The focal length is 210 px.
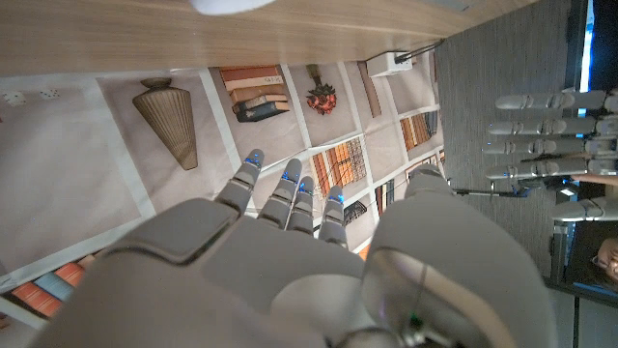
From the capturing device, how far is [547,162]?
0.870 feet

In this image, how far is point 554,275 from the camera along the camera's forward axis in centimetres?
150.6

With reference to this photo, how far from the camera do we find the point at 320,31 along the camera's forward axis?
1.111ft

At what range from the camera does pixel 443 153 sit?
0.907m

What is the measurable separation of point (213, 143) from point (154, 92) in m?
0.105

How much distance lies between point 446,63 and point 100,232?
1965mm

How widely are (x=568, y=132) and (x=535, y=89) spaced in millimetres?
1514

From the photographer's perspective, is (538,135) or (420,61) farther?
(420,61)

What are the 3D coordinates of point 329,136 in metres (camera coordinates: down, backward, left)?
(-0.103, -0.535, -0.042)

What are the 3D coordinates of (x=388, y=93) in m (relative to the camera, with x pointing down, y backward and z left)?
(-0.266, -0.702, -0.248)

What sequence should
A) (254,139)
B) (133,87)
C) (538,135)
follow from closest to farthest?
(538,135), (133,87), (254,139)

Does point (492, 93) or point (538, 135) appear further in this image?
point (492, 93)

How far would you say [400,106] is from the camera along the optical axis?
2.407 feet

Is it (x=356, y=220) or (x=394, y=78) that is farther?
(x=394, y=78)

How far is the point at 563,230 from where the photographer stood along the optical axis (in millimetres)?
1408

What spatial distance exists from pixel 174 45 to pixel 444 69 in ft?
5.990

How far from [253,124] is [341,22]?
218 mm

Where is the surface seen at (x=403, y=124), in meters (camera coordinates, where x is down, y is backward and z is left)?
(-0.181, -0.733, -0.308)

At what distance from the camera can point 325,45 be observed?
410 millimetres

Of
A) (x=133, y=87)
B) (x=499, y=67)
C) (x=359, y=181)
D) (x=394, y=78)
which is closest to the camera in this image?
(x=133, y=87)

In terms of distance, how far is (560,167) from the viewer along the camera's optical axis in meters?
0.260

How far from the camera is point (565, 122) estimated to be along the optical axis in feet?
0.824

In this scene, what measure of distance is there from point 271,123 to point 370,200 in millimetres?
360
